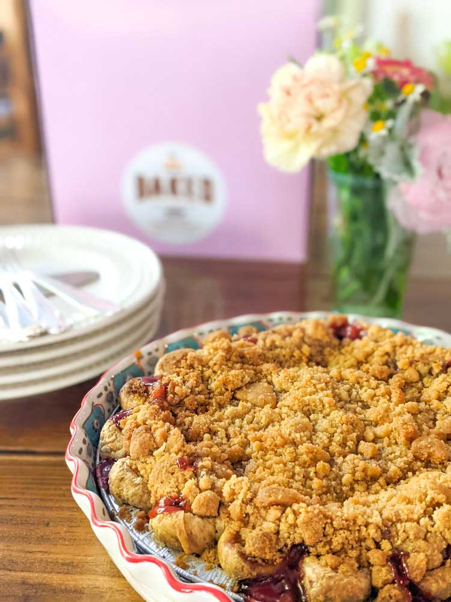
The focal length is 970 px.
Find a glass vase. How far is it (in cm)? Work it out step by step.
Location: (366, 247)
Edges: (352, 174), (378, 315)
Size in pixels = √((378 − 352)² + (315 − 174)²) = 143 px
Physical size ≈ 12.2 cm
Depth = focal length × physical size / size in pixels = 970 × 12.2 / 143 = 82.8 cm
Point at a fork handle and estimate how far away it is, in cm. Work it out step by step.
Location: (74, 295)
Edges: (29, 274), (115, 312)
Size in pixels = √((115 − 29)² + (312 − 274)²) = 94 px
Physical size ≈ 7.2 cm
Depth = focal length × physical size / size in pixels = 970 × 7.2 / 94 = 74.3 cm
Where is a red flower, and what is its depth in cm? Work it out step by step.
Location: (401, 72)
Edges: (374, 66), (433, 80)
Size in pixels = √((433 − 374)² + (80 − 66)²) = 61 px
Physical size ≈ 4.8 cm
Depth = focal length × physical size / size in pixels = 970 × 4.8 / 61 = 76.3 cm
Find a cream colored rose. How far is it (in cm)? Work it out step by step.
Location: (312, 112)
Edges: (266, 159), (361, 77)
Size in pixels = √((361 − 266)² + (159 − 77)²) = 125 px
Physical size ≈ 9.8 cm
Depth = focal length × physical size / size in pixels = 970 × 9.8 / 125 = 76.0 cm
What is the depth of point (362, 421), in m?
0.619
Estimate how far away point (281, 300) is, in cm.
87.9
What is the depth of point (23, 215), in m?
1.052
